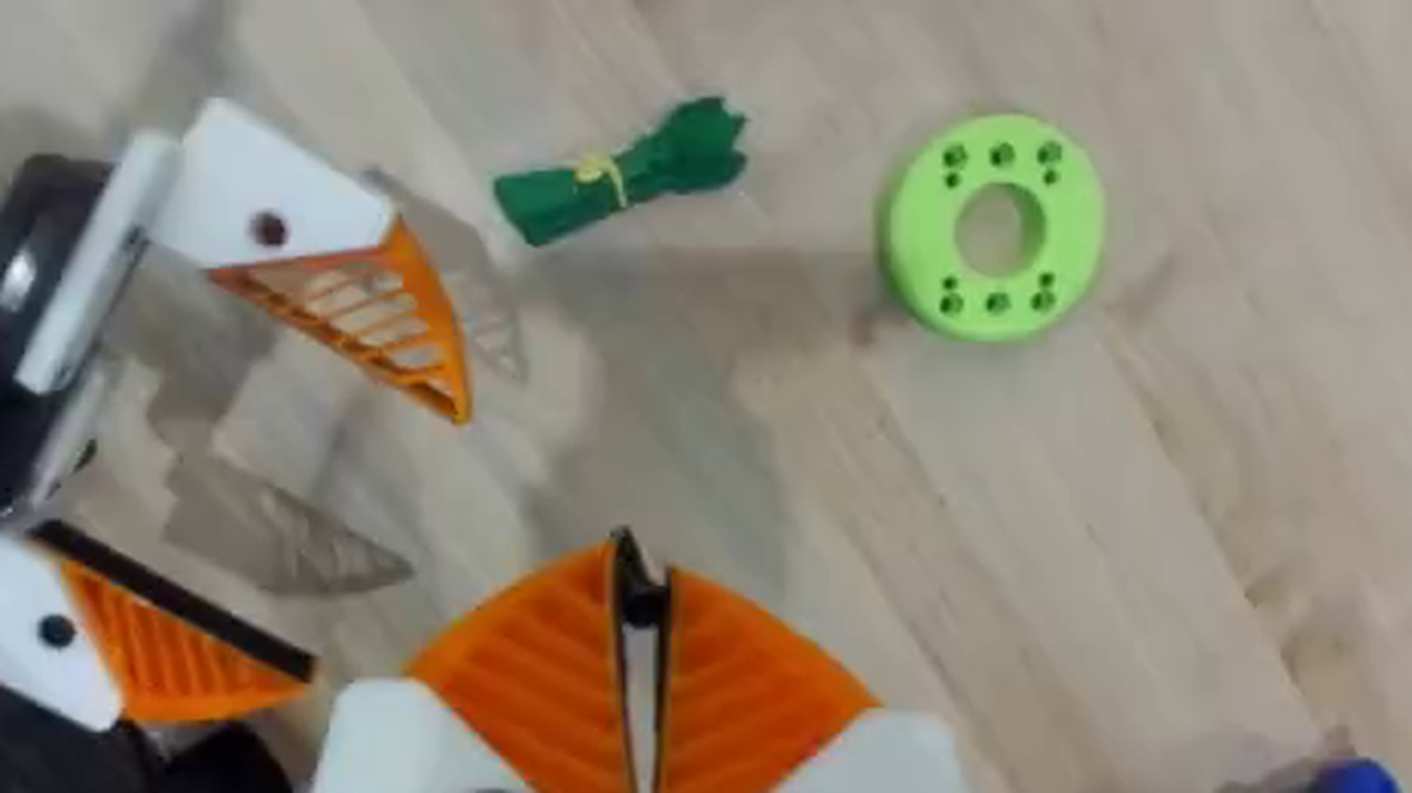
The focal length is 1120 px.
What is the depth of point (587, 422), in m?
0.48
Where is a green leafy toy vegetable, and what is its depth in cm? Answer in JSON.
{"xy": [623, 169], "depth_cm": 43.5}
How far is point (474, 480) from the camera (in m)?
0.48
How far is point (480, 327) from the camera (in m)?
0.47
